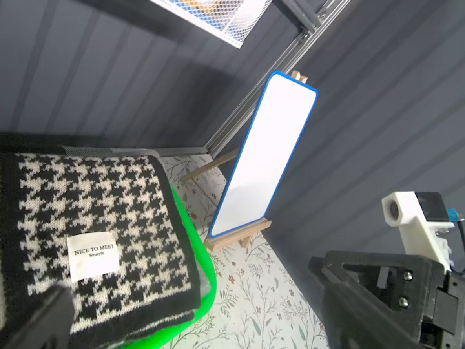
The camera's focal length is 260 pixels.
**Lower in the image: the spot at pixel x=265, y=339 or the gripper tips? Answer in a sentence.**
The spot at pixel x=265, y=339 is lower in the image.

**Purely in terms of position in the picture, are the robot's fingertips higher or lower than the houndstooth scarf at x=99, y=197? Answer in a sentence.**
In the picture, the robot's fingertips appear lower than the houndstooth scarf at x=99, y=197.

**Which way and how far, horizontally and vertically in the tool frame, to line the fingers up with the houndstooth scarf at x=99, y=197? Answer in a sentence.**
It's 106 millimetres to the left and 92 millimetres down in the gripper's frame.

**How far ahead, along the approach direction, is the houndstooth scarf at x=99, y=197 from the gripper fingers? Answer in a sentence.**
I'd say 176 millimetres.

